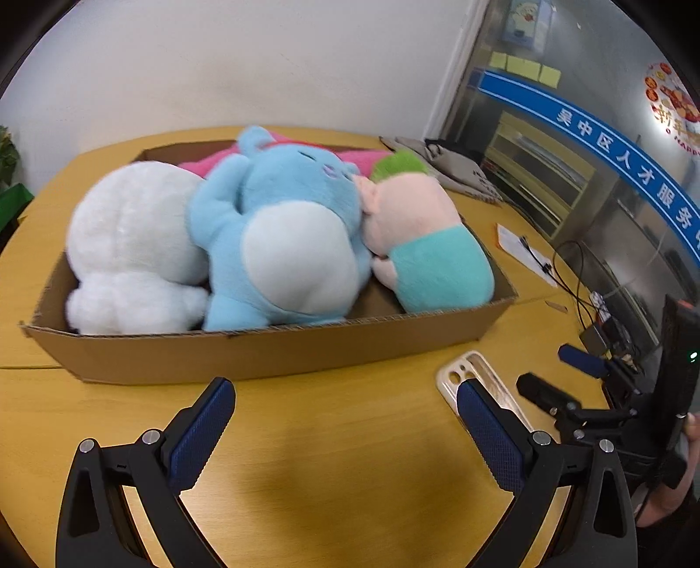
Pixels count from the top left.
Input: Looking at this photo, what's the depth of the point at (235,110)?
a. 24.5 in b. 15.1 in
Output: a
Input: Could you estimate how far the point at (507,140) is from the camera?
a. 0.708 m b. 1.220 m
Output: a
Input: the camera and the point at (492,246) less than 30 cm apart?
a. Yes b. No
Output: b
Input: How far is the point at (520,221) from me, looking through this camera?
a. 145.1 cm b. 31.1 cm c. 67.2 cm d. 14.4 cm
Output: c
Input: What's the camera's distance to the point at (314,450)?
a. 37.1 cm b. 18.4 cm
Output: b
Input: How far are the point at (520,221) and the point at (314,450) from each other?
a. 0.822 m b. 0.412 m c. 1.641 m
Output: a
